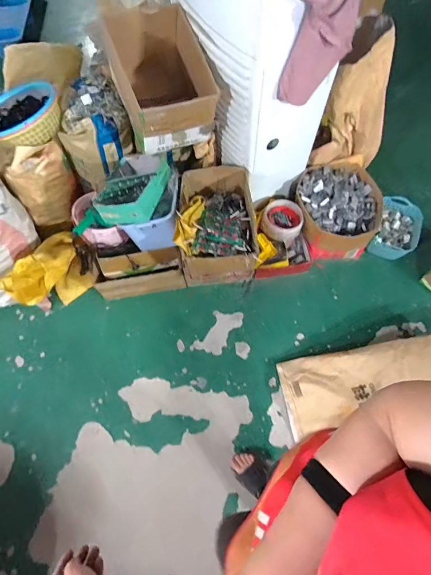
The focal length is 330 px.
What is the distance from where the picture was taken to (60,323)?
1442 mm

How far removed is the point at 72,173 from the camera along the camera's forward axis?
4.539ft

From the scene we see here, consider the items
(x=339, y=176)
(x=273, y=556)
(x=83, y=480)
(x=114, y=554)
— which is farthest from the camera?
(x=339, y=176)

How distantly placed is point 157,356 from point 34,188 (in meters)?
0.860

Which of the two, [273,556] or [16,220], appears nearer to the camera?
[273,556]

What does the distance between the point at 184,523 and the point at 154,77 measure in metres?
1.542

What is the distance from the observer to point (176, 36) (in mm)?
1053

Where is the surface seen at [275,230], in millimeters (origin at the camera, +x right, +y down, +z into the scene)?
(261, -250, 1402)

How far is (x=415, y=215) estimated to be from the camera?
1426 millimetres

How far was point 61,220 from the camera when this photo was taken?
4.916 feet

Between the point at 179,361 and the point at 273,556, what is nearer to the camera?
the point at 273,556

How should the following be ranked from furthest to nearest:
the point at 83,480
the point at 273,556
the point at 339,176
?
the point at 339,176 > the point at 83,480 > the point at 273,556

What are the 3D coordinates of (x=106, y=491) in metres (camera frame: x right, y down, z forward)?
(-0.376, 0.706, 1.199)

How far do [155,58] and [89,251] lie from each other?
2.446 feet

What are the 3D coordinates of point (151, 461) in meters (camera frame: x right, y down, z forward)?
(-0.231, 0.629, 1.240)

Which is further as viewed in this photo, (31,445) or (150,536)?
(31,445)

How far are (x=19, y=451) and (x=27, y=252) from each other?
0.744 meters

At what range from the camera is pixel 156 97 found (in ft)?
3.940

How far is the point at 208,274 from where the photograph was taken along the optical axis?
120.9cm

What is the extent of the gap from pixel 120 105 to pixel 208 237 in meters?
0.561

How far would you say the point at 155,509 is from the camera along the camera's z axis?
1.161m

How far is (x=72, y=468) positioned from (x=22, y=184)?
1.105 m

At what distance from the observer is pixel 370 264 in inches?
57.36
